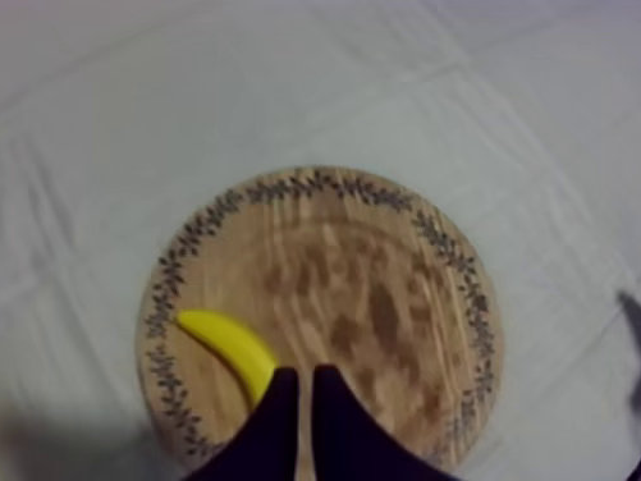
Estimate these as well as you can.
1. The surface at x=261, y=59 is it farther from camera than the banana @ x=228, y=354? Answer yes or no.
yes
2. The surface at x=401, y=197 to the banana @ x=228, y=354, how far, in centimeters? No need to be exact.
about 24 cm
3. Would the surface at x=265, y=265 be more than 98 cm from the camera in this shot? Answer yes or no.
no
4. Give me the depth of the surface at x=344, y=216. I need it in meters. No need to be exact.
about 0.49 m
